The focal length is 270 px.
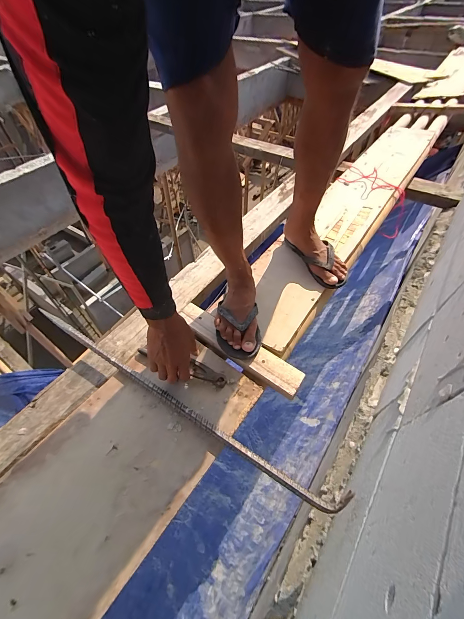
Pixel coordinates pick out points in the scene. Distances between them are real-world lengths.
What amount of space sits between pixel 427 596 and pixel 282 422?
103.1 centimetres

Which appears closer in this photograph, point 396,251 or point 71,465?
point 71,465

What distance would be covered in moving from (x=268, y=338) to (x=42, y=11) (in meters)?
0.60

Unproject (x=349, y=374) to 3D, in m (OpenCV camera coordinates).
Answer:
(0.485, 0.266, 1.126)

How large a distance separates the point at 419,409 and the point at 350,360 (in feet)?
2.60

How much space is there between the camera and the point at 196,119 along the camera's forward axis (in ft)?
1.22

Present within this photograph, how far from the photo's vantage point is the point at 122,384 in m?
0.60

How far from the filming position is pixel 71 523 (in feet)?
1.50

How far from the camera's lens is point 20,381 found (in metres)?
2.19

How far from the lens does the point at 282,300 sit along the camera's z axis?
2.432 feet

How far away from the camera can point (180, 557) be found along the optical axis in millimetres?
996

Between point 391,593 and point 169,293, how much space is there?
0.46 m

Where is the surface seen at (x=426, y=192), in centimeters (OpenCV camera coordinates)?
(84.2, -50.8, 118.3)

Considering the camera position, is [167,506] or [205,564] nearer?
[167,506]

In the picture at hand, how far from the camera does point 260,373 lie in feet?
1.97

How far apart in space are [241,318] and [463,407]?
0.41 meters

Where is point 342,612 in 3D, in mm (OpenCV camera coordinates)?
(133, 363, 328)

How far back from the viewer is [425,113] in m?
1.52

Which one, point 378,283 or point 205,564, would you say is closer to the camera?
point 205,564

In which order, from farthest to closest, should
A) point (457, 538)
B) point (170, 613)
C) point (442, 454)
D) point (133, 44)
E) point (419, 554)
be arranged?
point (170, 613)
point (442, 454)
point (419, 554)
point (457, 538)
point (133, 44)

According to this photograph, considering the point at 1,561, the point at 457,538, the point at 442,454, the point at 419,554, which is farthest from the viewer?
the point at 1,561

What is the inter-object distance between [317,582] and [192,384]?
399 millimetres

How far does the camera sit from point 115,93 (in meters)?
0.21
